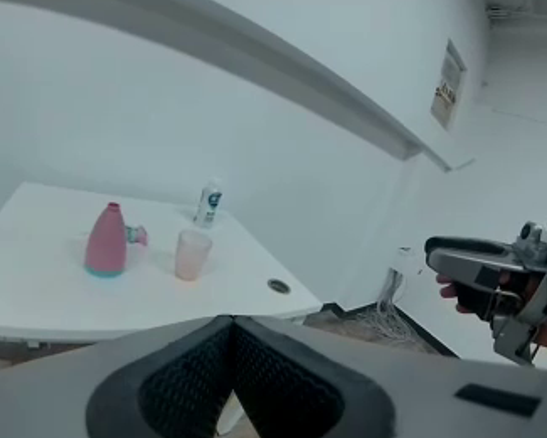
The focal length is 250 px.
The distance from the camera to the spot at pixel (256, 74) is 969 mm.
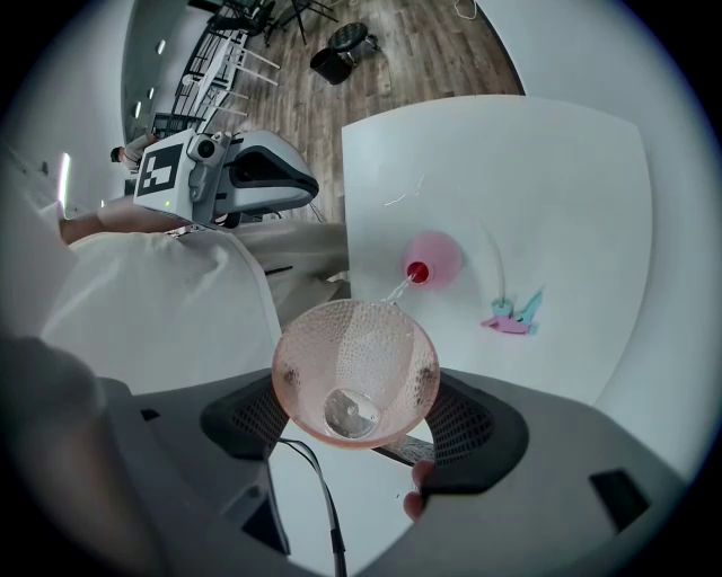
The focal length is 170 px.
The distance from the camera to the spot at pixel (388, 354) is 75 mm.
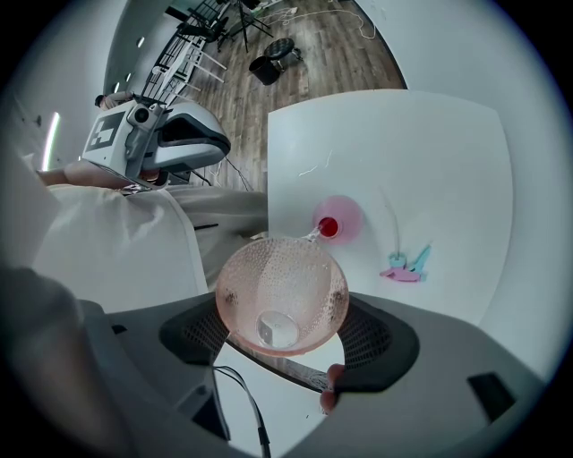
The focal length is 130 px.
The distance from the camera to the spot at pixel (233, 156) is 1448 mm.
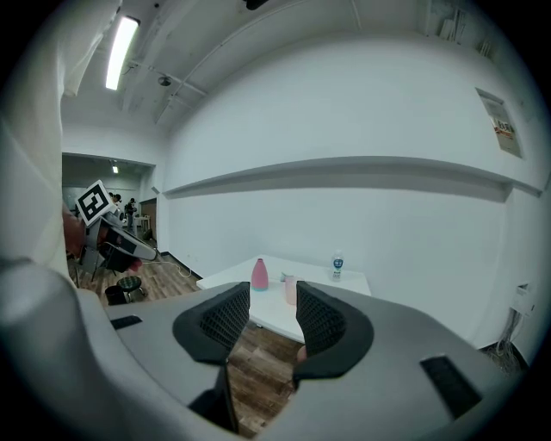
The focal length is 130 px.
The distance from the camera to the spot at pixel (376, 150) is 599 mm.
